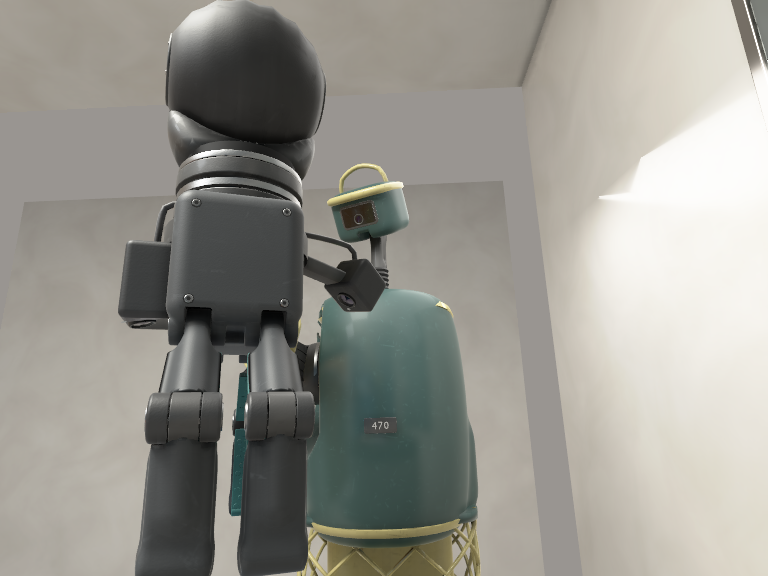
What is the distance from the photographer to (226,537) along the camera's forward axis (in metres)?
2.838

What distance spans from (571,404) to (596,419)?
232 mm

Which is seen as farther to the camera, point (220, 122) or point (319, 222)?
point (319, 222)

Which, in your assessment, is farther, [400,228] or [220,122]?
[400,228]

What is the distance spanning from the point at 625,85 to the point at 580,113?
12.76 inches

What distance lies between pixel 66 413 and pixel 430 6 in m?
3.108

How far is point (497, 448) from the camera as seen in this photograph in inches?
114.72

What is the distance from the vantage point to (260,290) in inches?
8.10

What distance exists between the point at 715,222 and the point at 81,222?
146.62 inches

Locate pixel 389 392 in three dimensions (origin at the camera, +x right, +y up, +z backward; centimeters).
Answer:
(1.0, -19.7, -92.1)

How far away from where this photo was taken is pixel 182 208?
0.676ft

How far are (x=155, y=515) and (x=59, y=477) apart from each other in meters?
3.567

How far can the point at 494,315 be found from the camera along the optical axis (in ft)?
10.279

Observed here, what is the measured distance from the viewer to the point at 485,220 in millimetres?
3313

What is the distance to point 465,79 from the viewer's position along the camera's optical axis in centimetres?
230.6

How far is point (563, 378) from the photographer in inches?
75.60

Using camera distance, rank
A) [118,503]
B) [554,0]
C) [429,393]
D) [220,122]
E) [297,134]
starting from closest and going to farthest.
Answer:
1. [220,122]
2. [297,134]
3. [429,393]
4. [554,0]
5. [118,503]

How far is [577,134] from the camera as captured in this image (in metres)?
1.678

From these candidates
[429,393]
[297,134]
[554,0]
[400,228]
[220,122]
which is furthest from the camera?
[554,0]

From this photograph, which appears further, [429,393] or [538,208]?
[538,208]

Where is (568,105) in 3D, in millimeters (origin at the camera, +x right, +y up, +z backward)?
(663, 656, -1752)

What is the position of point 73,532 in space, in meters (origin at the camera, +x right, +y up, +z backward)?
(-1.832, -1.442, -2.876)

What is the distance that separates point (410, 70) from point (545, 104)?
2.087 ft
